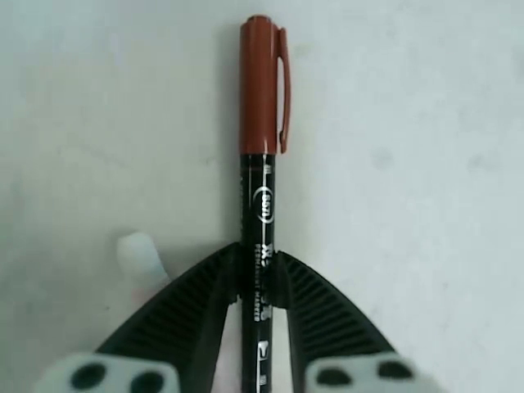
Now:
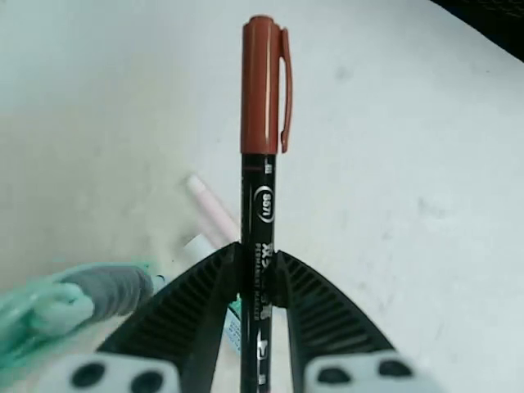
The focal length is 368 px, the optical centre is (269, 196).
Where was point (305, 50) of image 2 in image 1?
out of view
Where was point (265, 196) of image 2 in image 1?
moved
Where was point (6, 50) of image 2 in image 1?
out of view
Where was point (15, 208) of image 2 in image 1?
out of view
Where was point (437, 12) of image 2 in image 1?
out of view
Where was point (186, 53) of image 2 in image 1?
out of view
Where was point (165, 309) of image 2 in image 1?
on the gripper
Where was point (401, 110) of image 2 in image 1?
out of view
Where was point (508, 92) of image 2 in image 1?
out of view
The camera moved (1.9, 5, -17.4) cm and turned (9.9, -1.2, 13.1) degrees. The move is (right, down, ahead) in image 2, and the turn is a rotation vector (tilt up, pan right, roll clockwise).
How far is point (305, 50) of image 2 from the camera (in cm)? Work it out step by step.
Same point in image 1: out of view, so can't triangulate
Estimated depth ≈ 30.8 cm
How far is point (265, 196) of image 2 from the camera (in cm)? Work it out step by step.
Same point in image 1: it moved, so can't triangulate
Estimated depth ≈ 12.7 cm
